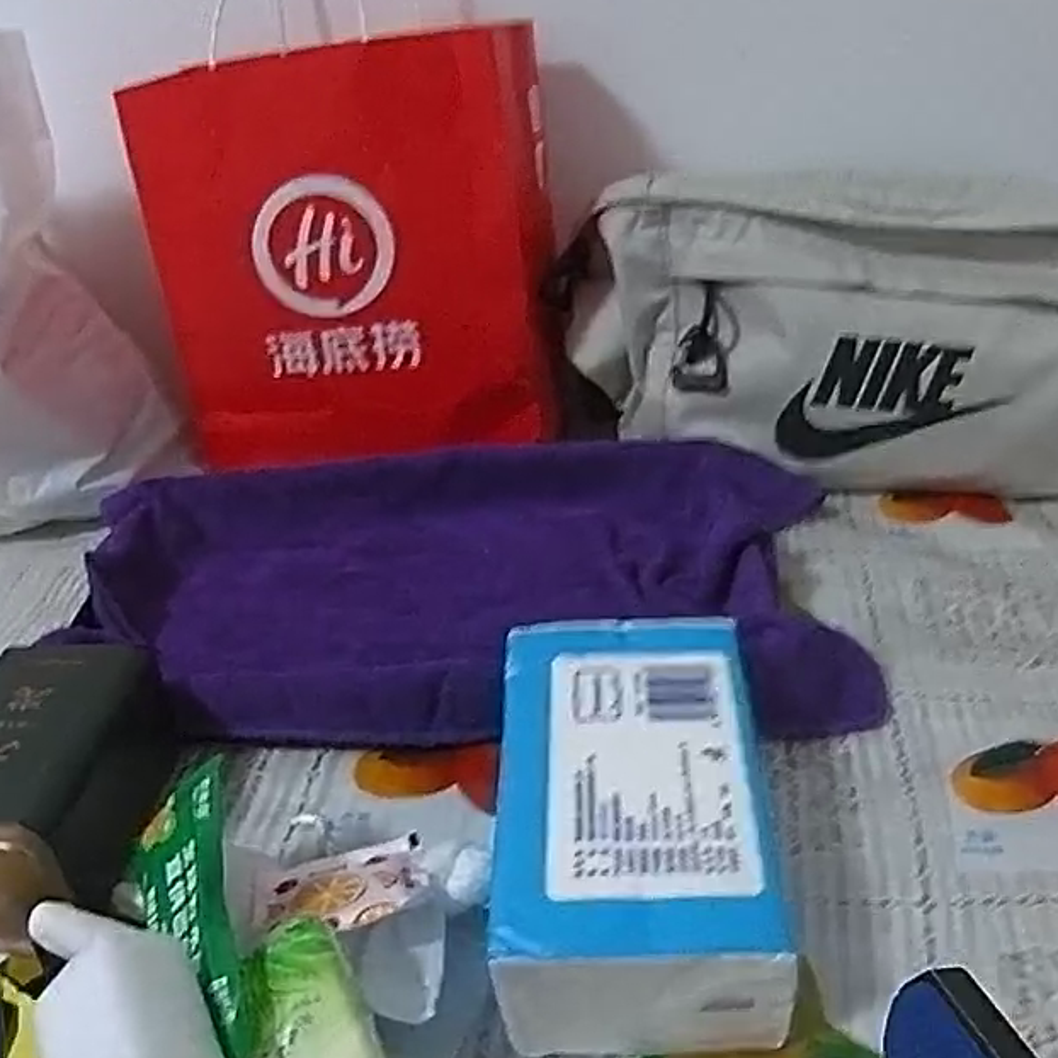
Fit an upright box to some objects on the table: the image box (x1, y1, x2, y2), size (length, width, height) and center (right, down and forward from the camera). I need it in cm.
1. blue and white box: [488, 619, 799, 1056]; [15.0, 8.7, 6.0]; [3.7, 10.3, 34.2] cm

